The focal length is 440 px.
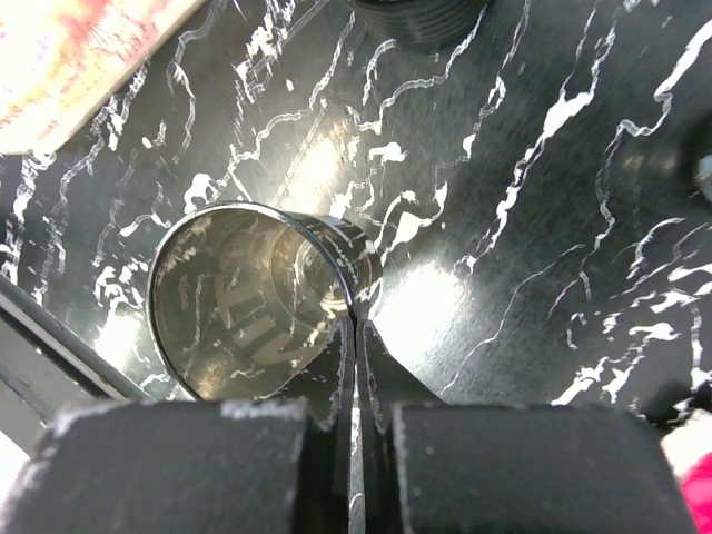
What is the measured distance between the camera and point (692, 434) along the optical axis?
23.6 centimetres

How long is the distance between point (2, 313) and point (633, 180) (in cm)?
53.9

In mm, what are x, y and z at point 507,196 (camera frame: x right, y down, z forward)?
(88, -45, 260)

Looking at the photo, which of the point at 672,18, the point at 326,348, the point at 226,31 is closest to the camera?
the point at 326,348

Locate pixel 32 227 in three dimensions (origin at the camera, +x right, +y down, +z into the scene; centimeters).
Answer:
(-29.3, -3.9, 38.5)

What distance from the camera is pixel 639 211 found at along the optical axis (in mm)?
241

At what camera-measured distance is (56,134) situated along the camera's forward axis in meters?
0.335

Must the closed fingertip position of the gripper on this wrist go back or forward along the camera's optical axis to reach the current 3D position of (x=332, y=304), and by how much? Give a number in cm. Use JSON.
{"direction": "forward", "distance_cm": 9.9}

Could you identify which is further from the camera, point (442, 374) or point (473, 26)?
point (442, 374)

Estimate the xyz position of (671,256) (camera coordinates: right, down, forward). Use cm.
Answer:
(17.4, -0.9, 24.1)

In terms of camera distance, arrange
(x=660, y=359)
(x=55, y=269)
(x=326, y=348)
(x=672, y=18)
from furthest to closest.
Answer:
(x=55, y=269) → (x=660, y=359) → (x=672, y=18) → (x=326, y=348)

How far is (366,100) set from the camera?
274mm

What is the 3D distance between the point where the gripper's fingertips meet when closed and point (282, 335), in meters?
0.085

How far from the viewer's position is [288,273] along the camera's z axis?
0.241m

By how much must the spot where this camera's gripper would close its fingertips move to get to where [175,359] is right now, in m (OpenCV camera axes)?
(-0.072, 0.016, 0.023)

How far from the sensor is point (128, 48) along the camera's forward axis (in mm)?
291

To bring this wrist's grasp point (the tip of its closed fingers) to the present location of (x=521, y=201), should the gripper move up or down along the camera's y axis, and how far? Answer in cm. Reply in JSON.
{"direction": "up", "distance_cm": 6.1}

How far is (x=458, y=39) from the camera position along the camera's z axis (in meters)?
0.251

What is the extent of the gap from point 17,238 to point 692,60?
1.704 feet

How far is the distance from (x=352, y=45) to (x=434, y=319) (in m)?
0.183

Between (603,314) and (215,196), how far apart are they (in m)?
0.272

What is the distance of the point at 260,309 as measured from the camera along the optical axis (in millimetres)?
223

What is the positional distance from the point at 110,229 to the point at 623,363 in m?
0.388

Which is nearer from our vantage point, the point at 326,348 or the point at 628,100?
the point at 326,348

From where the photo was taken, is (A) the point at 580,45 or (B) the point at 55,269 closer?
(A) the point at 580,45

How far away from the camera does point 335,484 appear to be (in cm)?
5.6

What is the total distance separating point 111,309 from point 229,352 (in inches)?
9.39
